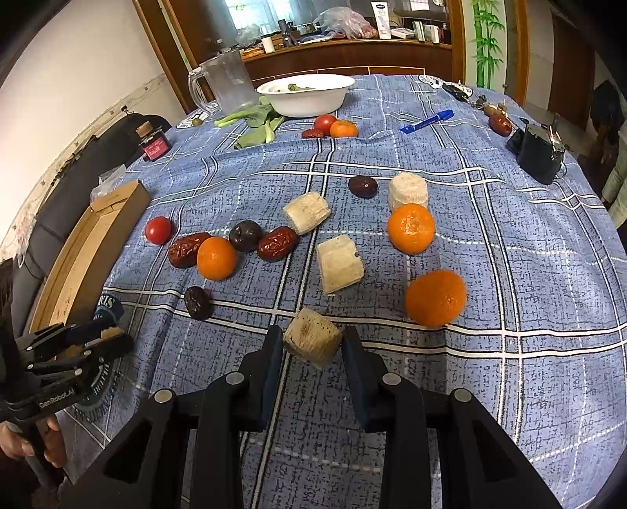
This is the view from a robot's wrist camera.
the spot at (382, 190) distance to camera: 201 mm.
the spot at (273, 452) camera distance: 108 mm.
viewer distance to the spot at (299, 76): 331 mm.
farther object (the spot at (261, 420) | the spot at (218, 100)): The spot at (218, 100).
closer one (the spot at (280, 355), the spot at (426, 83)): The spot at (280, 355).
